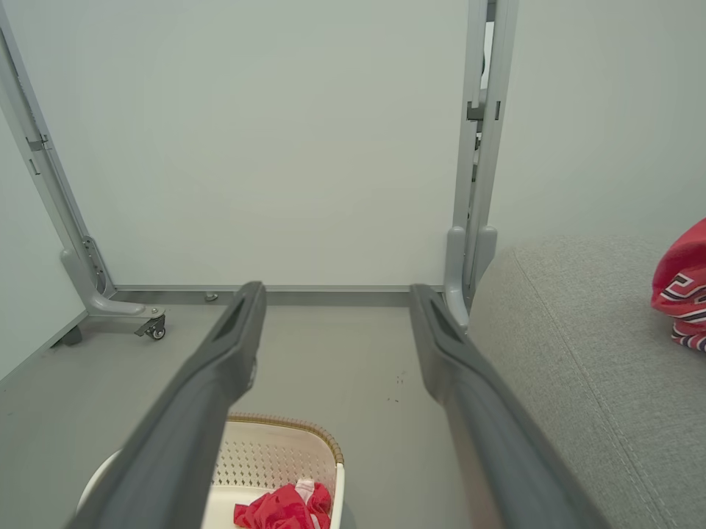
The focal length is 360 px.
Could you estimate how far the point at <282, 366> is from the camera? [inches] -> 30.9 inches.
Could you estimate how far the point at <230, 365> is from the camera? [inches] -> 3.2 inches.
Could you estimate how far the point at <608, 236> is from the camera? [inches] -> 19.3 inches.
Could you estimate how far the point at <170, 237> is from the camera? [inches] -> 35.3 inches.
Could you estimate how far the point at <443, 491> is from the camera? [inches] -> 21.5 inches.
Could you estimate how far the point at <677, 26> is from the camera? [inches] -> 24.9 inches.
